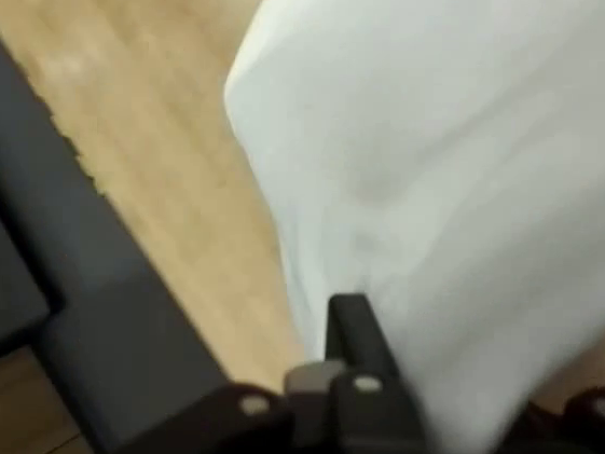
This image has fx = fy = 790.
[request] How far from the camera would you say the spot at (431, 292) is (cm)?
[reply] Roughly 13.9 cm.
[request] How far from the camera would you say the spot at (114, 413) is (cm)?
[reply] Roughly 236.6 cm.
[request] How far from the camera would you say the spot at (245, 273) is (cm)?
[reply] Roughly 45.8 cm.
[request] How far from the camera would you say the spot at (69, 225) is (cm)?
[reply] Roughly 217.4 cm.
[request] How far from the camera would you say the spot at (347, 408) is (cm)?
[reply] Roughly 11.9 cm.
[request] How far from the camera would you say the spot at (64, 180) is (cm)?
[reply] Roughly 211.7 cm.
